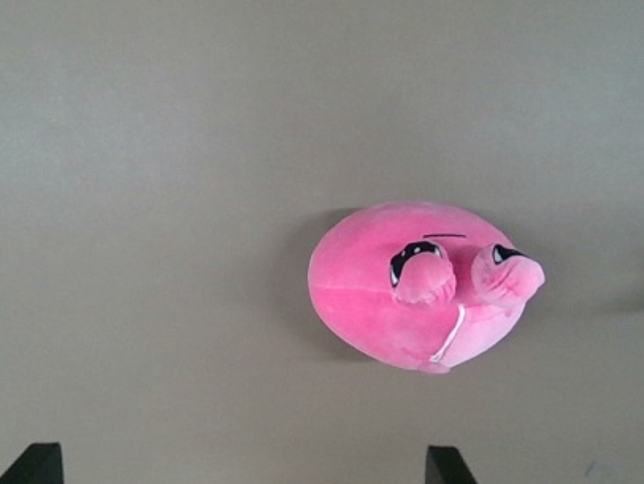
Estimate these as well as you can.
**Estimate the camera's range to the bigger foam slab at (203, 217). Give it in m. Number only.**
No bigger foam slab in this image

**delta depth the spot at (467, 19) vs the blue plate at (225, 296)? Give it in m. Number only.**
Not found

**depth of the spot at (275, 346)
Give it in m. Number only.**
0.633

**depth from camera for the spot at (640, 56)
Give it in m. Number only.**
0.629

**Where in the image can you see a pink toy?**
(419, 284)

